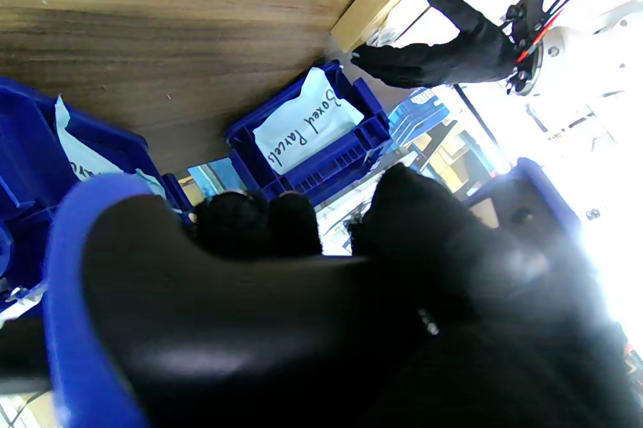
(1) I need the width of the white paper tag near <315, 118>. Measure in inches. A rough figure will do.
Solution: The white paper tag near <315, 118>: about 3 inches.
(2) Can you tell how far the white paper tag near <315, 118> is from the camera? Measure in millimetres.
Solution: The camera is 469 millimetres from the white paper tag near <315, 118>.
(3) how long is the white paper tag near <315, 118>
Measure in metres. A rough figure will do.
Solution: I make the white paper tag near <315, 118> about 0.12 metres.
